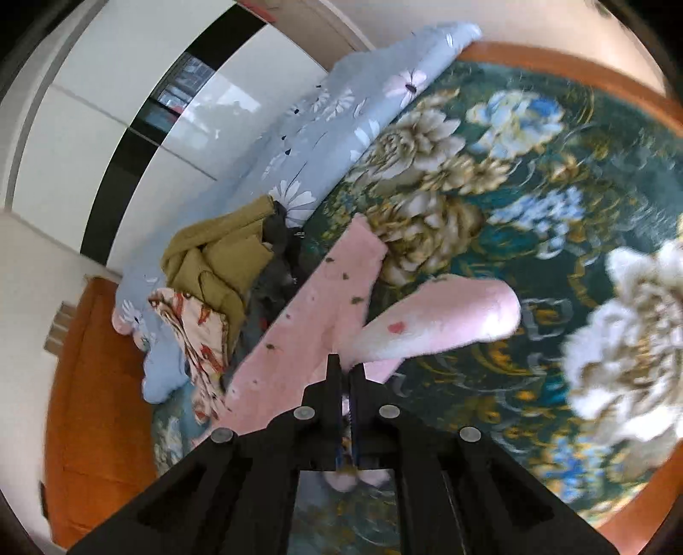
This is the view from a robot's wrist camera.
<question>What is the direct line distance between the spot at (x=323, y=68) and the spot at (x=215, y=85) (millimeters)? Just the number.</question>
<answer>707</answer>
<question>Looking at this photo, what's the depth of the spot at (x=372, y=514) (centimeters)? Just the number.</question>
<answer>25.0</answer>
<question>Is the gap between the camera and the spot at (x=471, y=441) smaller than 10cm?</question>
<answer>Yes</answer>
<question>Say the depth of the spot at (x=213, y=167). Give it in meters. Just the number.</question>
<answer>1.457</answer>
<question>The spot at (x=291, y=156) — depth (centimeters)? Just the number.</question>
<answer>67.0</answer>
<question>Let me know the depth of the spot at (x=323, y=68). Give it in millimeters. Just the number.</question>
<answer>1255</answer>
